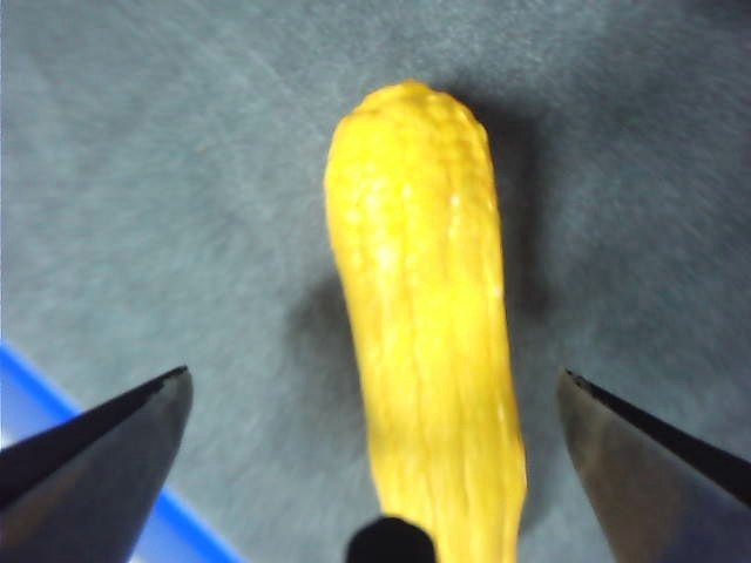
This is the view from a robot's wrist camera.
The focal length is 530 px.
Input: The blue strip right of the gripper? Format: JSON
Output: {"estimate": false}
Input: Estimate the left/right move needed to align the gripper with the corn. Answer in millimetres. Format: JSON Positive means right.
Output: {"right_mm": 9}
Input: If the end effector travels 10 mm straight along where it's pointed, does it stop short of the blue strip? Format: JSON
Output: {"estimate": true}
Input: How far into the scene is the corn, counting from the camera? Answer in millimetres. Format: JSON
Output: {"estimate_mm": 116}
